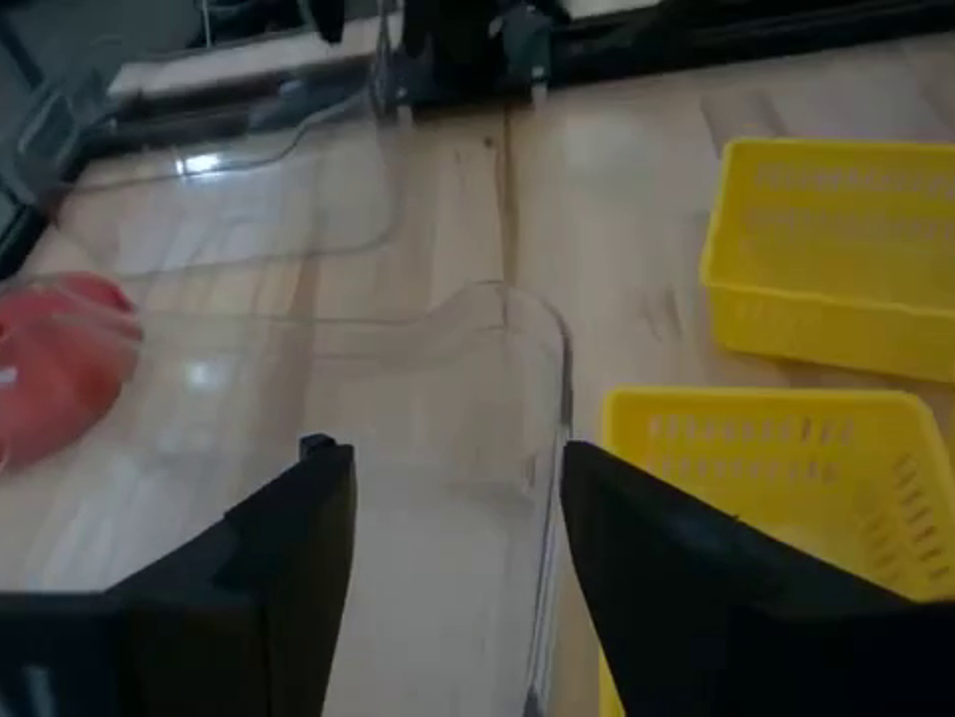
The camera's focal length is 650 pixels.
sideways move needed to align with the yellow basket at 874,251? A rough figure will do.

right: 239 mm

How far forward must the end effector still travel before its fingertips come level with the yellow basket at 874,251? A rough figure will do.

249 mm

